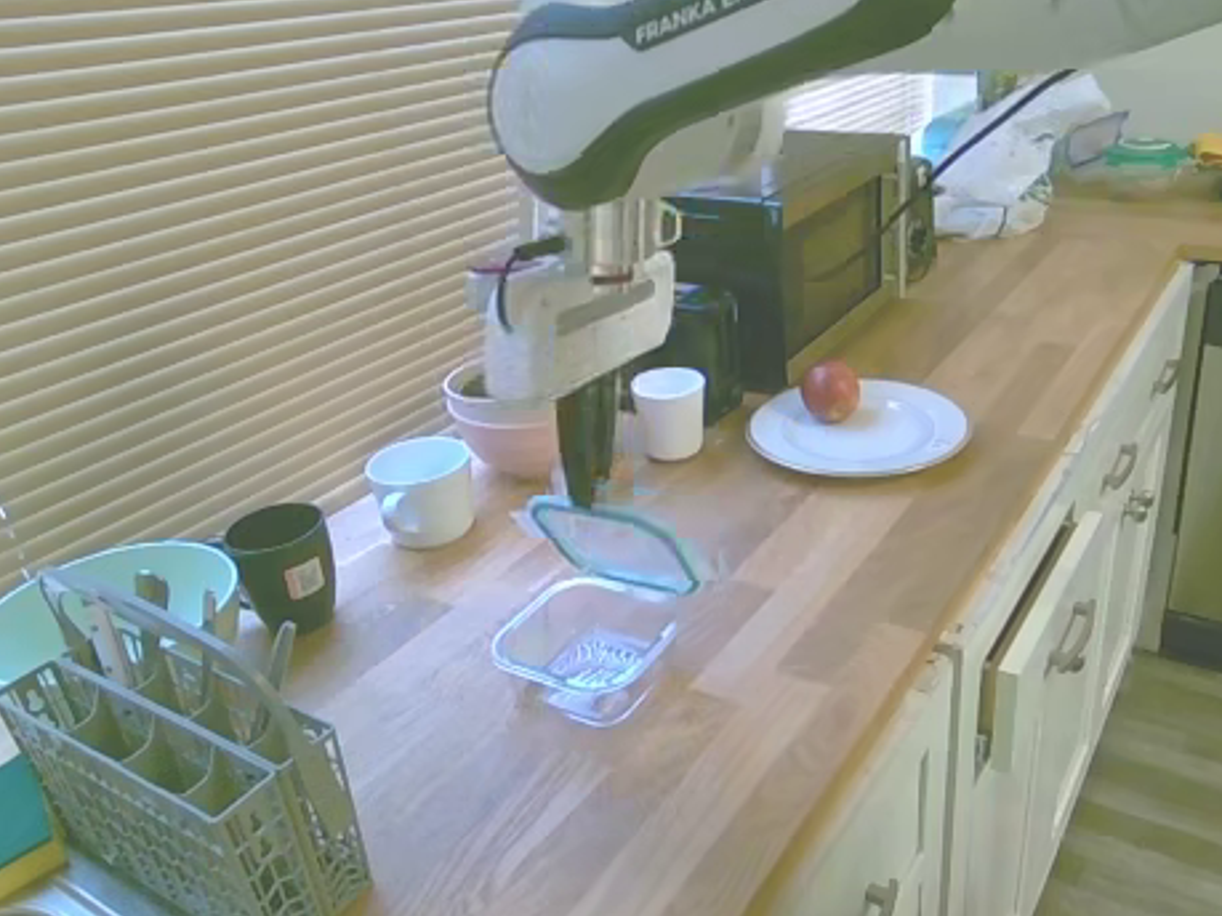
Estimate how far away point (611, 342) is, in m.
0.722
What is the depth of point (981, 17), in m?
0.439
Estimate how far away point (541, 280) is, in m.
0.634
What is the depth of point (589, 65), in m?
0.507
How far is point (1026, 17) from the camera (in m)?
0.438
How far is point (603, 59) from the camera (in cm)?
50.4
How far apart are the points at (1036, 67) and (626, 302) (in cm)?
34.3
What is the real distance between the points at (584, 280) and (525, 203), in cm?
6.2
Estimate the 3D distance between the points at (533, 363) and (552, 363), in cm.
2.1
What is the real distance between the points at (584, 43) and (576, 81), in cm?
1.8
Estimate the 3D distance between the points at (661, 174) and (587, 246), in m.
0.115
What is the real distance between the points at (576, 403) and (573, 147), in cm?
23.5
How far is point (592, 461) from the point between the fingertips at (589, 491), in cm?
3.4
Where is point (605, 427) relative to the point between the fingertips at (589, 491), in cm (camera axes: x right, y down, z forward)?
1.3, -4.6, -1.7
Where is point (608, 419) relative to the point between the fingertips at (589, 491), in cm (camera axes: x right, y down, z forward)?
1.5, -5.2, -1.5
